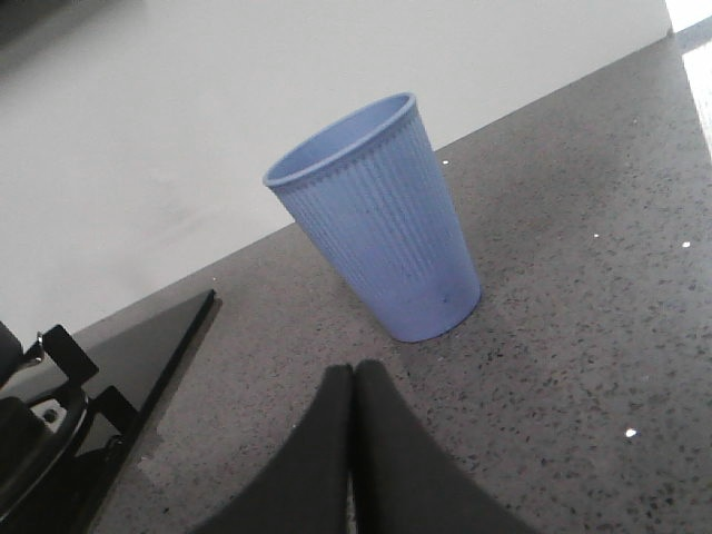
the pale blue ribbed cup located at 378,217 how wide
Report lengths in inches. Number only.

2.5

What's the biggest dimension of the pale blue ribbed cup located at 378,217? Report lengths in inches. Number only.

4.8

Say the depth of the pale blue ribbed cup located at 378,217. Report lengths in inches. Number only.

9.2

